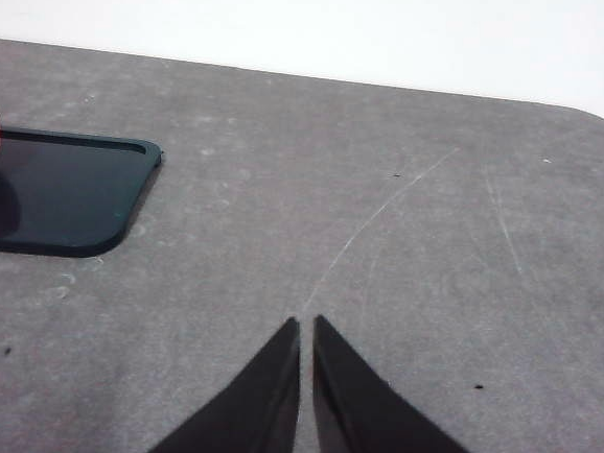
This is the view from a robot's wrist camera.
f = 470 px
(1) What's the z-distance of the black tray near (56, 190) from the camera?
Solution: 35.3 centimetres.
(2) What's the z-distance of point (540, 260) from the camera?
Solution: 37.1 centimetres.
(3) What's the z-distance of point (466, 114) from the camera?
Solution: 64.1 centimetres.
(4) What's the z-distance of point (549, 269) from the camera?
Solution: 36.2 centimetres.
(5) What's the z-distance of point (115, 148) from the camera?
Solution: 41.8 centimetres.
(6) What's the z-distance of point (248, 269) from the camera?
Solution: 31.5 centimetres.
